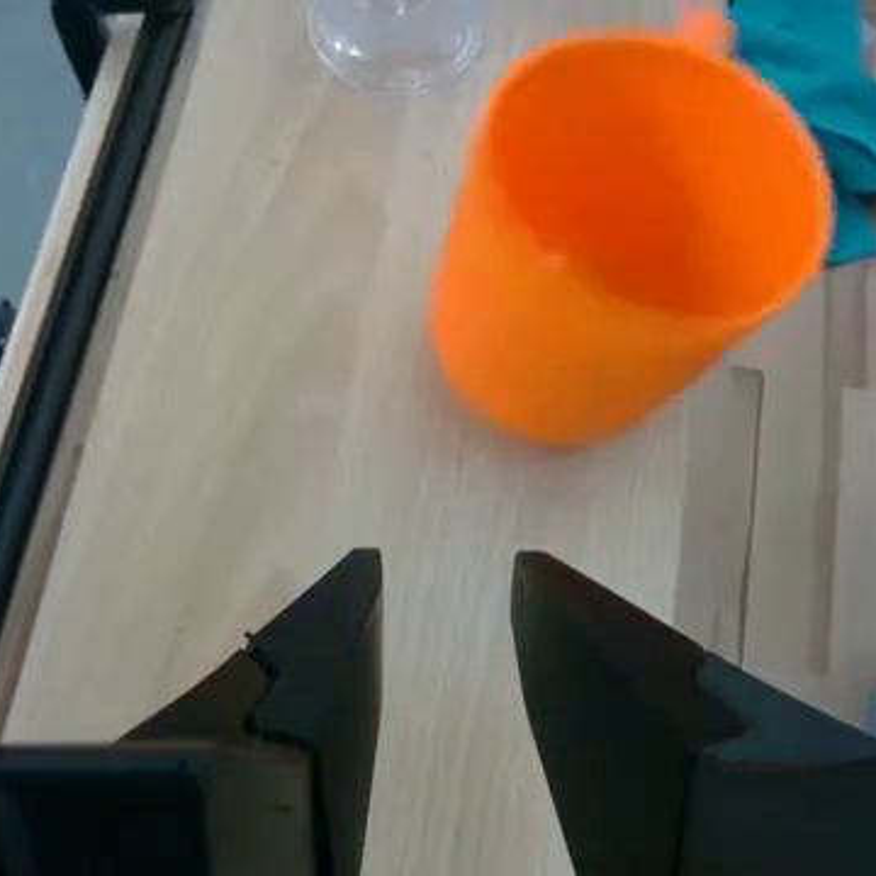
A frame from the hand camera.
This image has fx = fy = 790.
- The teal cloth seen at (801, 49) would end up on which side, right or left, if the picture were turned through 360°?
A: left
B: right
- B
- To get the orange mug closer to the gripper, should someone slide it left or right in the camera image?
A: right
B: left
- B
- Which side edge of the image is the orange mug not close to, right or left?
A: left
B: right
- A
